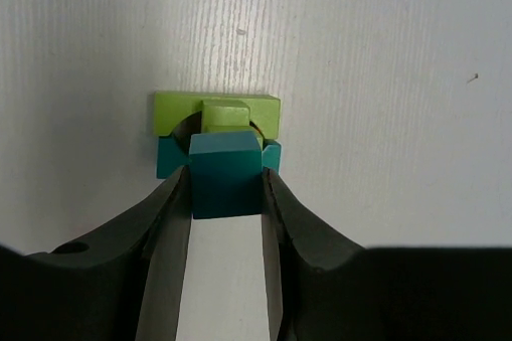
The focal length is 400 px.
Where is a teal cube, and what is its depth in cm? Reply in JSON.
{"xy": [225, 159], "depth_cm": 13.8}
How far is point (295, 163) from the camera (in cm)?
27.5
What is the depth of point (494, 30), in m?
0.286
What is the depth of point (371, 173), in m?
0.288
